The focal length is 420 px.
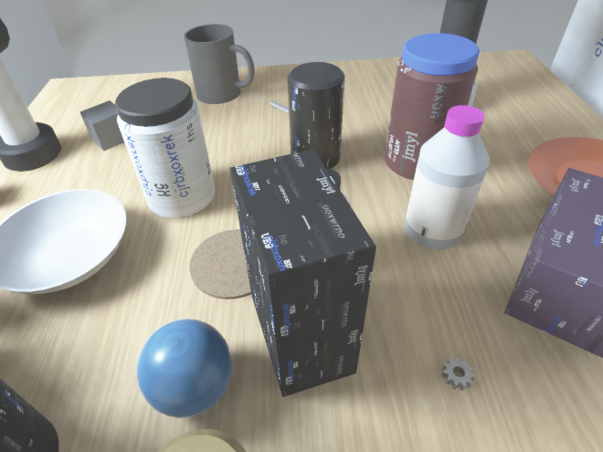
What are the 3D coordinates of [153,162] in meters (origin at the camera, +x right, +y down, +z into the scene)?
(-0.154, -0.066, 0.426)

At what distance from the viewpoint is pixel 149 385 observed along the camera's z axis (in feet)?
0.96

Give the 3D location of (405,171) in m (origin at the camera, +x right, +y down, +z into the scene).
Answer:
(0.126, -0.067, 0.521)

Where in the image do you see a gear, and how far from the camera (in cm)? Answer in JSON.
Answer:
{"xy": [455, 379], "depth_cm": 34.5}

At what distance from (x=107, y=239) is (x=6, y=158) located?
22.4cm

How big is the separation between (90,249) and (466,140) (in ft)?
1.30

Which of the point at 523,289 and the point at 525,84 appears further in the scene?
the point at 525,84

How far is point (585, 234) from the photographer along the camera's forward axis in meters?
0.36

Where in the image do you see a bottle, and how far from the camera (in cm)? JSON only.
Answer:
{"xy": [448, 181], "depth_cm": 38.7}

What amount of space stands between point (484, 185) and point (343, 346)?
31.2cm

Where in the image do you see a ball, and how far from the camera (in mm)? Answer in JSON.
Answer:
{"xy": [184, 368], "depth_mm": 290}

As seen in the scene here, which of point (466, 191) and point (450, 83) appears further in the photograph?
point (450, 83)

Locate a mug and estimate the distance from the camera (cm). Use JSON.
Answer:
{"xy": [216, 63], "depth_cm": 63.0}

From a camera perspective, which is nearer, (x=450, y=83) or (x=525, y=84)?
(x=450, y=83)

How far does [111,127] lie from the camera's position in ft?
1.90

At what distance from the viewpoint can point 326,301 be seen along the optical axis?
26.6 centimetres

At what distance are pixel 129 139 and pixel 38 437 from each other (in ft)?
0.88

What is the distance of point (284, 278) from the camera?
23.6 centimetres

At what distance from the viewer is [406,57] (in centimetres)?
44.4

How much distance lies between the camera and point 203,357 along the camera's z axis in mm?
298

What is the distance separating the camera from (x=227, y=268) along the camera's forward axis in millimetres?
432
